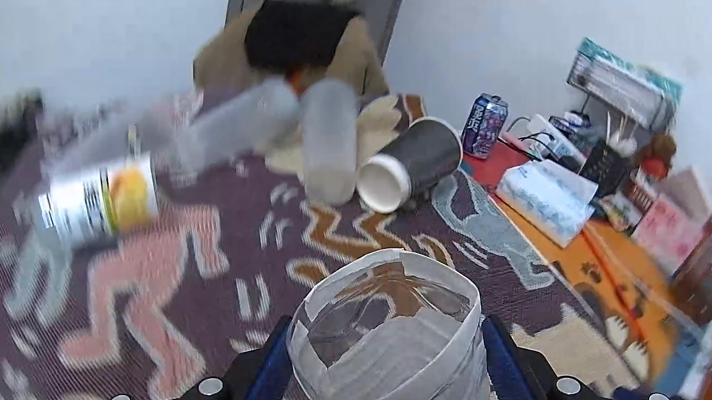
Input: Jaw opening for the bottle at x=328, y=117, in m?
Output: about 0.063 m
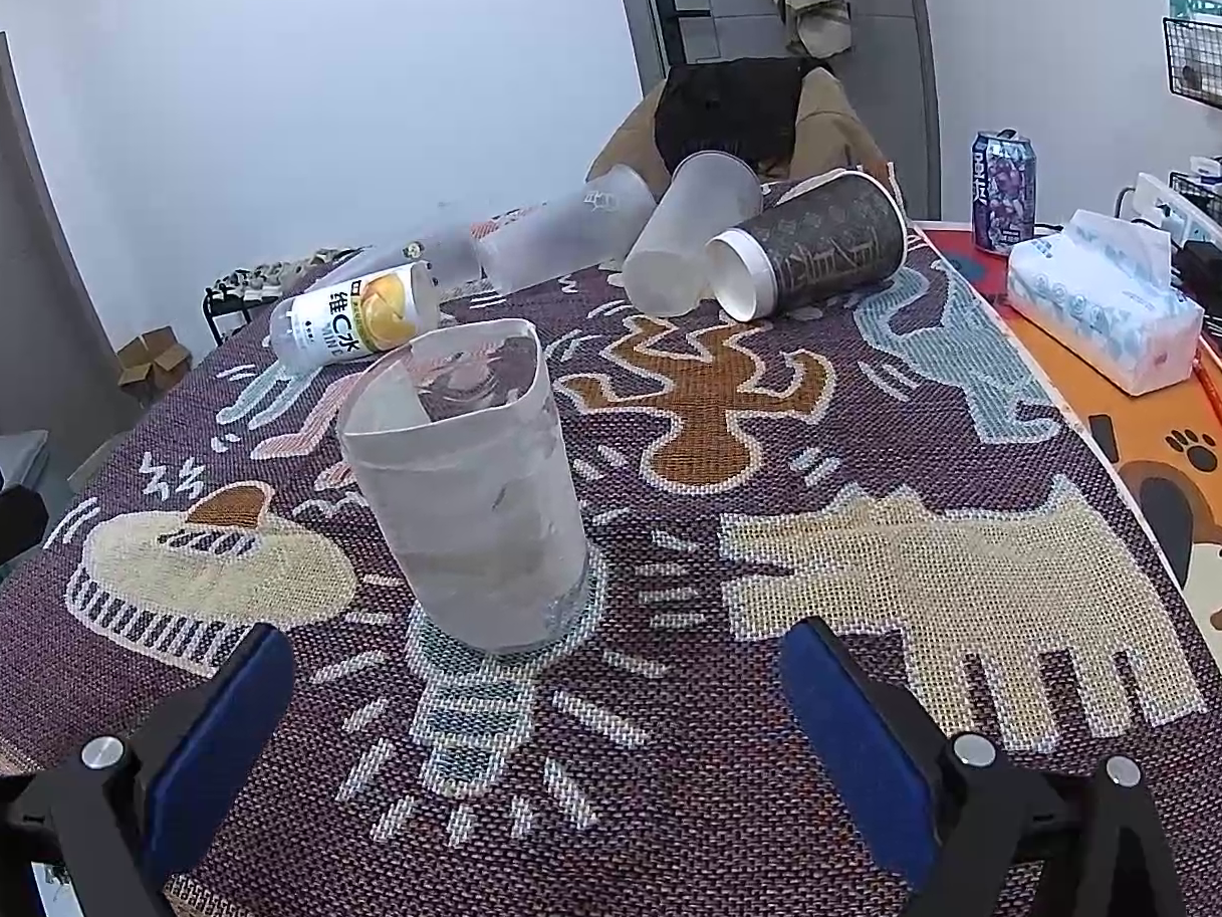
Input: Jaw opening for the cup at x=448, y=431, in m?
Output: about 0.061 m
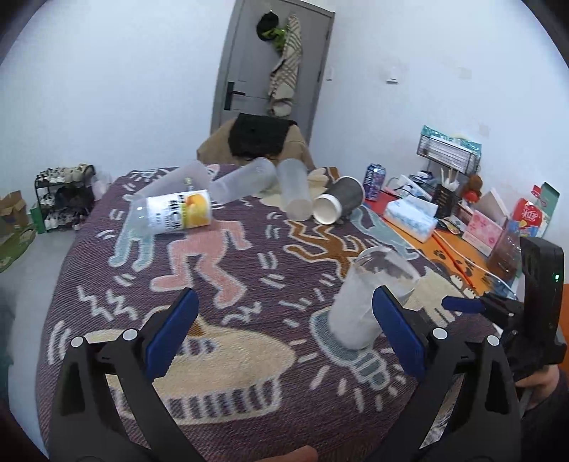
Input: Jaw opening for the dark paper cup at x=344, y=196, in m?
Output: about 0.073 m
